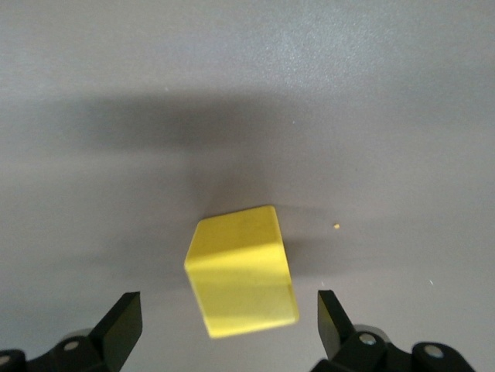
- pixel of the yellow block: x=244, y=271
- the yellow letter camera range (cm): Not in frame.
